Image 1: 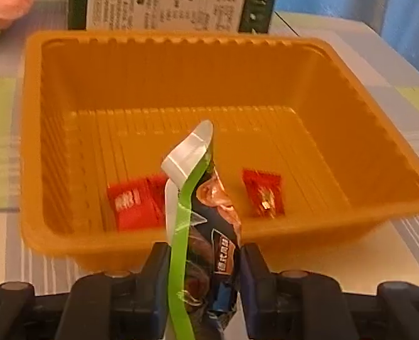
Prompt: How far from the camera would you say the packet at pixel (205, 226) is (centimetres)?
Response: 14.9 cm.

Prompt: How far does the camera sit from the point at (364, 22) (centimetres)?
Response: 74.2 cm.

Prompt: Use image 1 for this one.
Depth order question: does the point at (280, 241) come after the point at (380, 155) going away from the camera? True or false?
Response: False.

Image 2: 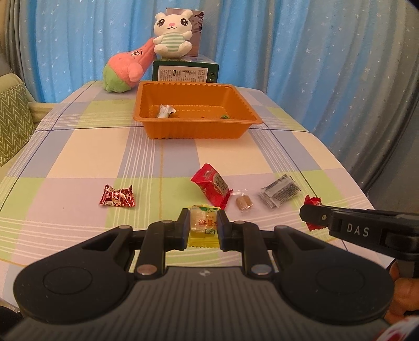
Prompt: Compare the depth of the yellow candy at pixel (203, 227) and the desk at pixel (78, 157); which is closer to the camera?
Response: The yellow candy.

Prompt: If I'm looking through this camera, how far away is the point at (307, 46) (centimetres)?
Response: 71.5 cm.

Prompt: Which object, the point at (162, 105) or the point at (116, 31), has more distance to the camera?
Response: The point at (116, 31).

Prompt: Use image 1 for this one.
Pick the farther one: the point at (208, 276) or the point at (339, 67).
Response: The point at (339, 67).

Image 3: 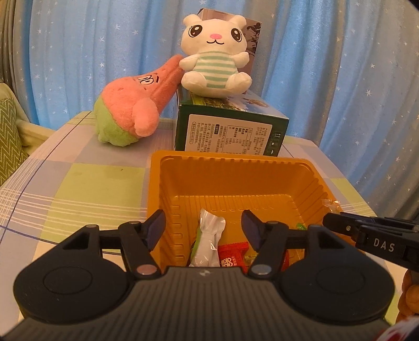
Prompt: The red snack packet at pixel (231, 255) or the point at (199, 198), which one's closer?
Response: The red snack packet at pixel (231, 255).

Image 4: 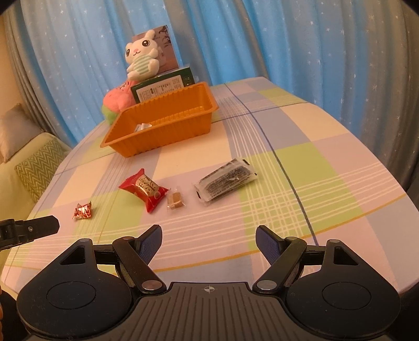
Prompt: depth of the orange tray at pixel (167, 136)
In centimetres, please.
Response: 40.6 cm.

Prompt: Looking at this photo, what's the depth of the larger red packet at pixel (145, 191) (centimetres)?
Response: 27.5 cm.

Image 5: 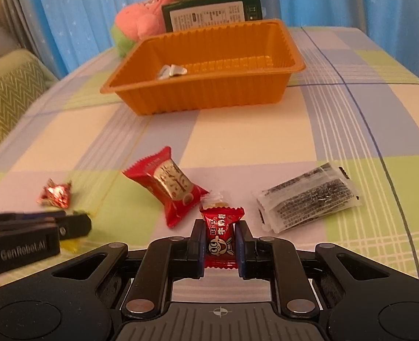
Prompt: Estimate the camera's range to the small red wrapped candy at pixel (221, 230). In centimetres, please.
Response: 13.2 cm.

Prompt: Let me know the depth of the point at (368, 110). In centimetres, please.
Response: 31.2 cm.

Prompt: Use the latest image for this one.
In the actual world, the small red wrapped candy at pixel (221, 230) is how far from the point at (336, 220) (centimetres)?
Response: 12.4 cm.

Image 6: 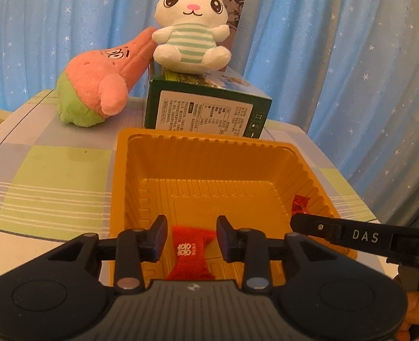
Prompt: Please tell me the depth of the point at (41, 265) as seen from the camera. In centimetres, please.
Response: 5.5 cm.

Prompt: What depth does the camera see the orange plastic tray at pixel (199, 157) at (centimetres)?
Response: 30.3 cm.

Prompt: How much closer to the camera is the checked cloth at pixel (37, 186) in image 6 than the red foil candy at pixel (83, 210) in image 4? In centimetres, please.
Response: 6.8 cm.

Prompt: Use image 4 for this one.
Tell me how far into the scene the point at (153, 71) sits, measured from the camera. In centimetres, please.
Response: 53.9 cm.

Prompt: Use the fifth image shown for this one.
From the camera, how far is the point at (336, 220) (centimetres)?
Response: 20.6 cm.

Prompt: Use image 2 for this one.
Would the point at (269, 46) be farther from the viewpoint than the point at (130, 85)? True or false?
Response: True.

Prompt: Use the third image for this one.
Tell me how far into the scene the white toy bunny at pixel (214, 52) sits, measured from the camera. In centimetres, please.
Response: 29.0 cm.

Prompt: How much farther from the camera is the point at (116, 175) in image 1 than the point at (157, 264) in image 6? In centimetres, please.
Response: 13.1 cm.

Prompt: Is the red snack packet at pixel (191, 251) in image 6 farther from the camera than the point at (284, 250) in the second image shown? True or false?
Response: True.

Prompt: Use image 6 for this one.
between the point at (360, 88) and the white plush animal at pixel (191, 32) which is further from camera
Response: The point at (360, 88).

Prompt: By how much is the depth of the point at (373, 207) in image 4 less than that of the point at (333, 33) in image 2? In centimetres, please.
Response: 45.3 cm.

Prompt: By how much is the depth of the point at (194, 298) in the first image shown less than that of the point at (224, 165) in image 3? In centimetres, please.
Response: 15.1 cm.

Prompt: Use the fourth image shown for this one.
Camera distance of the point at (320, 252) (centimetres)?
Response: 7.9 cm.

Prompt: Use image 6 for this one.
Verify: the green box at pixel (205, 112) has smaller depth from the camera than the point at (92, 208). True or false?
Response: False.

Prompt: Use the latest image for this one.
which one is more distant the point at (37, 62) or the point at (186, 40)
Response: The point at (37, 62).

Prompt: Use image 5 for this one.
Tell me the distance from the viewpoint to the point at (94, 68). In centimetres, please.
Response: 64.4 cm.

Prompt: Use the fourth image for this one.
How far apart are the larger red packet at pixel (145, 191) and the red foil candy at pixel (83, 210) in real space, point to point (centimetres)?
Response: 14.2 cm.

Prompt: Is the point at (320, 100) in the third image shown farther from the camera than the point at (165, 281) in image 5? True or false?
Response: True.

